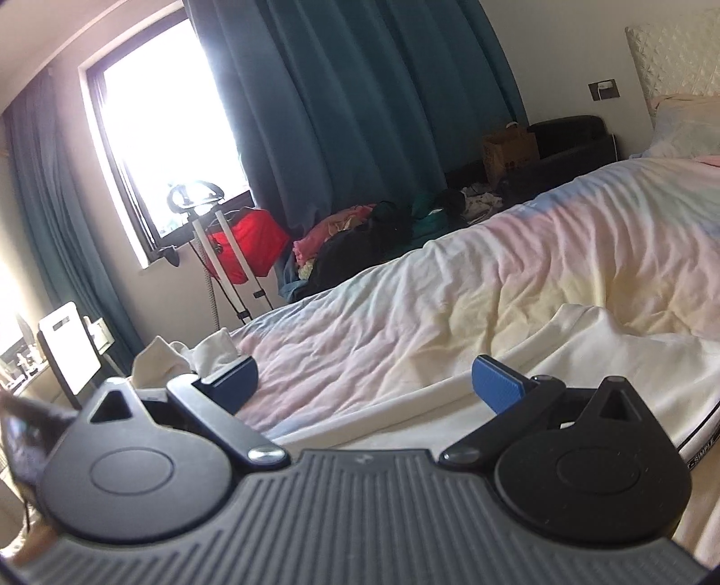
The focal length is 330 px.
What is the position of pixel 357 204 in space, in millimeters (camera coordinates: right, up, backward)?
(-48, 369, -1621)

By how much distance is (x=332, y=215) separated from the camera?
150.3 cm

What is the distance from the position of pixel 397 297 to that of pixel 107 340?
5.766ft

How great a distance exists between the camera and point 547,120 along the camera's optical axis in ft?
4.532

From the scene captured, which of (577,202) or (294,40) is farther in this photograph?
(294,40)

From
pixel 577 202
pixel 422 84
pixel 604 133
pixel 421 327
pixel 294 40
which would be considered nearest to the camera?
pixel 421 327

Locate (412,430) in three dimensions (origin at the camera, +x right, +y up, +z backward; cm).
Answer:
(4.3, -14.4, -29.3)

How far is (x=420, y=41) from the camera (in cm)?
141.9

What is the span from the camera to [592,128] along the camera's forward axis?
1129 mm

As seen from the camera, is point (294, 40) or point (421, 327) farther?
point (294, 40)

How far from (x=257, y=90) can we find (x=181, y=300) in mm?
1175

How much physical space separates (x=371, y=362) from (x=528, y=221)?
42.6 centimetres

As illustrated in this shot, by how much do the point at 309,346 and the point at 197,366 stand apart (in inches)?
9.81

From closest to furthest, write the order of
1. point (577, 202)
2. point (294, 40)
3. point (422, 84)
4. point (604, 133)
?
point (577, 202), point (604, 133), point (294, 40), point (422, 84)

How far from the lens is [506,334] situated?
376mm

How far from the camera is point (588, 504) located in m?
0.036

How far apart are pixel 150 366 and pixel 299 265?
108.1 centimetres

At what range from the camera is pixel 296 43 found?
1.332 metres

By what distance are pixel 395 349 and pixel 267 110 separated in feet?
4.632

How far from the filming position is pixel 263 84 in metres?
1.362

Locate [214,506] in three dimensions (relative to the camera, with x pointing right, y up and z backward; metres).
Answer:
(-0.024, -0.036, -0.040)

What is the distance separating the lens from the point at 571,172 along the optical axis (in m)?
1.004
